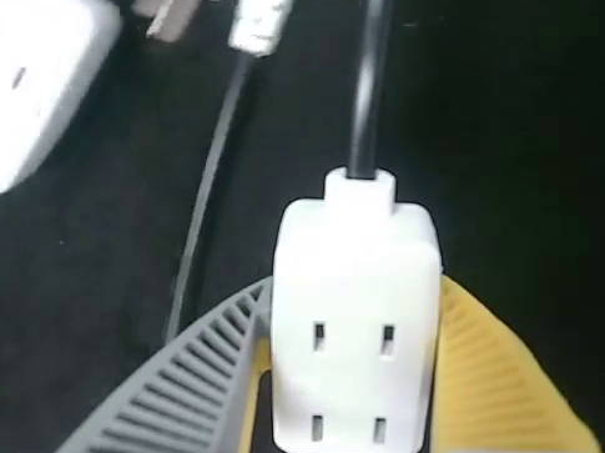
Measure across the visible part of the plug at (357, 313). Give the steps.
Real span ≈ 3.2 cm
Opposite edges: (273, 308), (438, 319)
Span in pixels = √((438 − 273)² + (319 − 308)²) = 165 px
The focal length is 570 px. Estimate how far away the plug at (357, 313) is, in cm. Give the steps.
Distance from the camera = focal length × real span ÷ span in pixels = 570 × 3.2 ÷ 165 = 11.1 cm
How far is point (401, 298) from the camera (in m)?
0.107
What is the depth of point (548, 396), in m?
0.089
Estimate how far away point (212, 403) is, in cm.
9.0
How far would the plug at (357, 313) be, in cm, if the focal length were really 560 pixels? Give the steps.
Distance from the camera = focal length × real span ÷ span in pixels = 560 × 3.2 ÷ 165 = 10.9 cm
